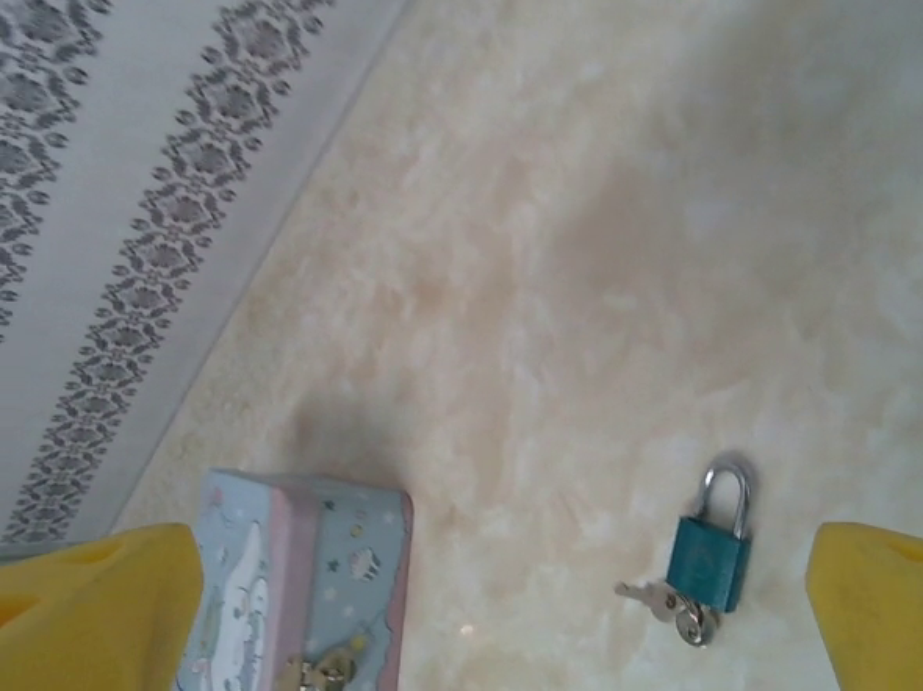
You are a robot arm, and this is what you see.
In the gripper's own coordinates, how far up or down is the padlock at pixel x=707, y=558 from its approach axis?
down: 0.090 m

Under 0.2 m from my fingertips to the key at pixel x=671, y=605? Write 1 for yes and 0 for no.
1

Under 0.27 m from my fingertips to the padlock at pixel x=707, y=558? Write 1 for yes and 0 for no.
1

